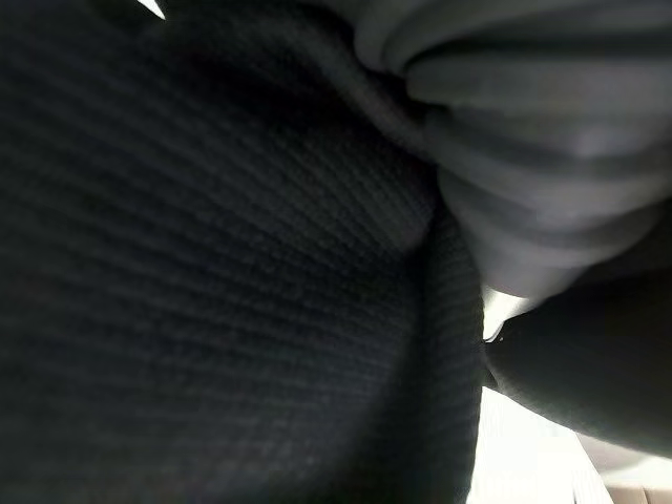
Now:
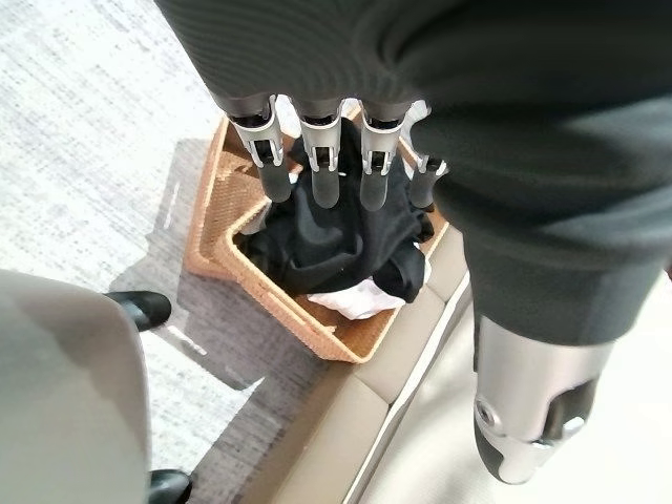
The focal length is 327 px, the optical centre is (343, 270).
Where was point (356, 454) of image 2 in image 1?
out of view
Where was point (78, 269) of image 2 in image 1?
out of view
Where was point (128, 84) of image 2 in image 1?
out of view
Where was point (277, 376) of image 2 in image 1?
out of view
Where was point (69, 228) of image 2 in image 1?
out of view
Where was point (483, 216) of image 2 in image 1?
on the gripper
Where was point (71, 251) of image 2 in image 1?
out of view
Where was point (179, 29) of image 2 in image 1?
moved
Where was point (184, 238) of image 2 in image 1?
out of view
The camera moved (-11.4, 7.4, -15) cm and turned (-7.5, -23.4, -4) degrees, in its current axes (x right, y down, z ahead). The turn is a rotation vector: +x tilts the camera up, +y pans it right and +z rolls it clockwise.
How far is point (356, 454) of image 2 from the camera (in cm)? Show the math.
Match in image 1: out of view, so can't triangulate
Depth by eye ≈ 48.5 cm
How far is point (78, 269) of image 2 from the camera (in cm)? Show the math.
Match in image 1: out of view, so can't triangulate
Depth by eye ≈ 51.1 cm
